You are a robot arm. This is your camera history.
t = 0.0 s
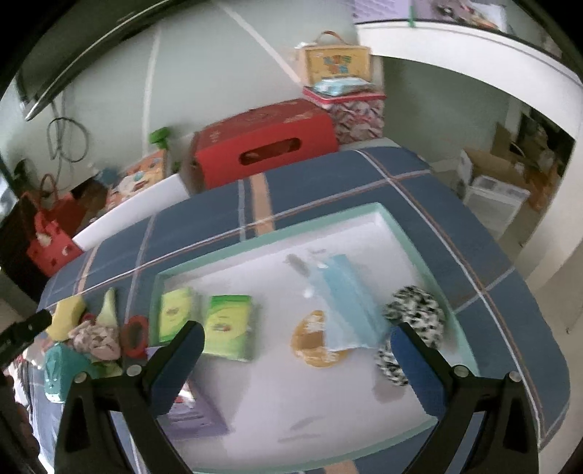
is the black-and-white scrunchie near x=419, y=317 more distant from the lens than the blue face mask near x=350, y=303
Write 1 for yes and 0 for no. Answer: 0
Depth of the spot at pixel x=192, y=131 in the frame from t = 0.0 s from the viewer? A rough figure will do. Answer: Approximately 600 mm.
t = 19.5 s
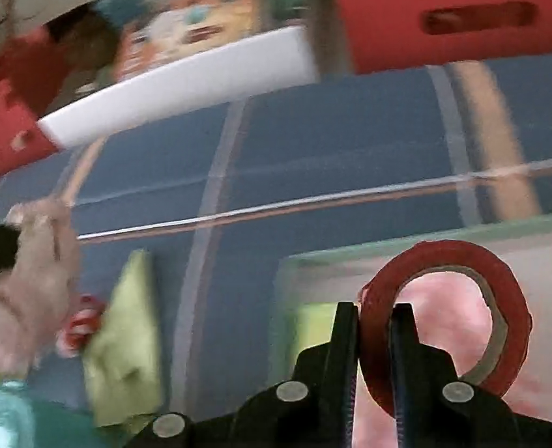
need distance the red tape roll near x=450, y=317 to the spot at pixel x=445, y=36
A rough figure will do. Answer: Approximately 368 mm.
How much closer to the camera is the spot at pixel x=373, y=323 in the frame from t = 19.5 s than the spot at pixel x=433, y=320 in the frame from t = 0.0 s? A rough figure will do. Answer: 35 mm.
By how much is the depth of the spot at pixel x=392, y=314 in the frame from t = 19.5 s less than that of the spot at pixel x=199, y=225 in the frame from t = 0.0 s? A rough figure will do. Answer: 229 mm.
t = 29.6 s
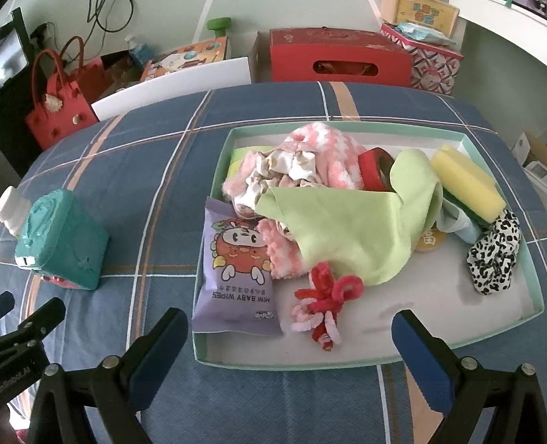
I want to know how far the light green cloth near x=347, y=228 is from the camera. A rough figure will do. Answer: Approximately 153 mm.
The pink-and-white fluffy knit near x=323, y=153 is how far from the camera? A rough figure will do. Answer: Approximately 185 mm.
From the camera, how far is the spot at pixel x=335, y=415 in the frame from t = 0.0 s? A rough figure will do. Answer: Approximately 156 mm.
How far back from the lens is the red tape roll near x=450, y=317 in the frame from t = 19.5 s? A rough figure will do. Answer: Approximately 167 mm.
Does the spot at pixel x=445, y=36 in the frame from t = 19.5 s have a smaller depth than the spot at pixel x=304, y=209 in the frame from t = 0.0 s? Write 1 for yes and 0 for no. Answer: 0
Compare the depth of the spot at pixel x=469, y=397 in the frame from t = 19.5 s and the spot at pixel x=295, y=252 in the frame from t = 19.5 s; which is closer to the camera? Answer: The spot at pixel x=469, y=397 in the frame from t = 19.5 s.
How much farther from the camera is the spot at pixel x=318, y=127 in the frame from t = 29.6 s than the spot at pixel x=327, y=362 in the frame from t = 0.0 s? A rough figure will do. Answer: 40 mm.
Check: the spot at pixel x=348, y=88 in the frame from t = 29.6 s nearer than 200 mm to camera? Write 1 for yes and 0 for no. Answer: 0
